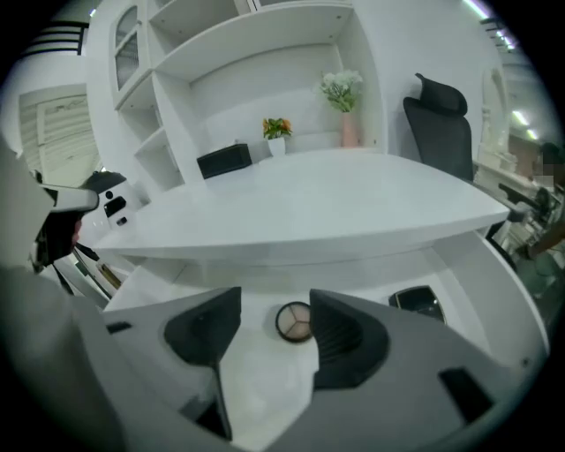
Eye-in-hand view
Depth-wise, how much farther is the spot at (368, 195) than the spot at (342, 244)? 3.4 cm
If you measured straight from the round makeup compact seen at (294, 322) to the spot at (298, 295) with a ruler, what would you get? 4.6 cm
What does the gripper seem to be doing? Picking up or placing a round compact in a drawer
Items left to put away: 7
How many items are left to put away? 7 items
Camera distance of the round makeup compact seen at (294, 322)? 13.4 cm
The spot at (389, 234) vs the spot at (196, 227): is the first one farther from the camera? Nope
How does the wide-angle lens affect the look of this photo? It bends straight edges into curves and leaves the corners of the picture dark.
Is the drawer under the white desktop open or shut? Open
